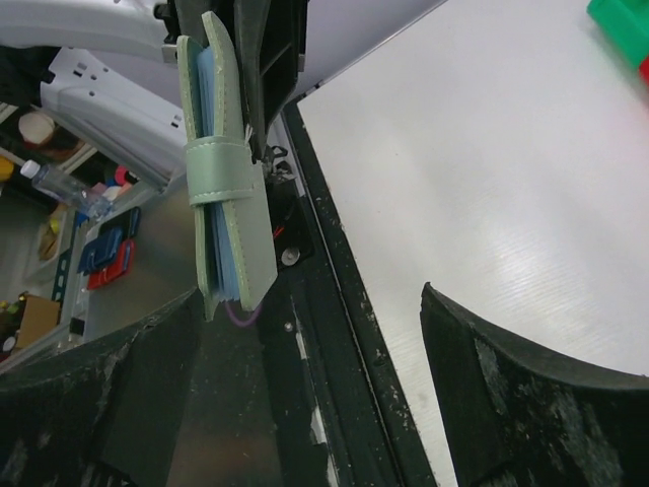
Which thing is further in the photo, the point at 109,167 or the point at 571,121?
the point at 109,167

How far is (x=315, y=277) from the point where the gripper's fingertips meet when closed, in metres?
0.38

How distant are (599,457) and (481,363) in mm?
36

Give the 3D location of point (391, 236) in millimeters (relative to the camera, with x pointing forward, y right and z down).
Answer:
(497, 81, -11)

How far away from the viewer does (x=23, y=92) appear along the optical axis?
0.40 m

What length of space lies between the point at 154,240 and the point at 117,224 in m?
0.13

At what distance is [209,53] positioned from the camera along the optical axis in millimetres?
139

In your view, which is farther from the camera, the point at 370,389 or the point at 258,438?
the point at 258,438

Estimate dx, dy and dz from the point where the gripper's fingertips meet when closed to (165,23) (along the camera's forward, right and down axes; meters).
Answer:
(0.151, -0.117, -0.188)

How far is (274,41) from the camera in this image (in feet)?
0.66

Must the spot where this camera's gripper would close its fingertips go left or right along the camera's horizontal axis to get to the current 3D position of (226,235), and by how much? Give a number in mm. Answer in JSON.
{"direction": "left", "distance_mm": 29}

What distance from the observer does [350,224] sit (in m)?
0.54

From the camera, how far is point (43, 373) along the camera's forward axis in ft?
0.24

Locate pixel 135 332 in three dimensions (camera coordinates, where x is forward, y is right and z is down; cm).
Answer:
(10.1, -4.9, 2.2)

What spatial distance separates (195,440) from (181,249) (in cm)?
32.7

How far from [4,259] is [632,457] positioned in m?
2.88

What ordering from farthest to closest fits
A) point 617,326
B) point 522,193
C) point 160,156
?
point 160,156, point 522,193, point 617,326

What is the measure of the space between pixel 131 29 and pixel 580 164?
45.0cm

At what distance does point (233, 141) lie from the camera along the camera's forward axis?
137mm

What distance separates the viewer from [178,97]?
2.400 ft

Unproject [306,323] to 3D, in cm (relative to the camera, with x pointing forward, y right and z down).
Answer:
(50.2, -2.6, 9.7)

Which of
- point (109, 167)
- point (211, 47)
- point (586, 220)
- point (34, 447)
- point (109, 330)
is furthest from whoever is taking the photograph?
point (109, 167)

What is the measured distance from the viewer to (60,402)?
0.07 meters

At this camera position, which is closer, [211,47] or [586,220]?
[211,47]

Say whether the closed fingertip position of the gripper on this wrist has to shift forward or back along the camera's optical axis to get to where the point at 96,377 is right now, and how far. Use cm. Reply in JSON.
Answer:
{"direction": "back", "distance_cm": 6.9}

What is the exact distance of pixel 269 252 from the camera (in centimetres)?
16.5

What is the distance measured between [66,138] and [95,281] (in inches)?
71.16
